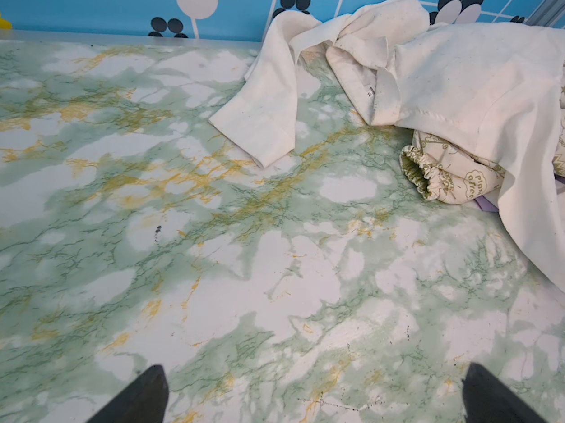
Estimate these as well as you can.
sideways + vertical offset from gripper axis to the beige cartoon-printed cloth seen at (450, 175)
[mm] right: 204, down: 72
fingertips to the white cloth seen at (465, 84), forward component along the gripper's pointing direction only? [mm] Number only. 390
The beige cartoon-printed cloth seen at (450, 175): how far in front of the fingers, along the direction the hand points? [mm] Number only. 349
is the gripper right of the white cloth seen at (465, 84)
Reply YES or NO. NO
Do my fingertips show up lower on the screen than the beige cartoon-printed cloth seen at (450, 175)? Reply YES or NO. YES
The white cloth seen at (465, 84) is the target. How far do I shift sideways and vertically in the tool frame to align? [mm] right: 219, up: 41
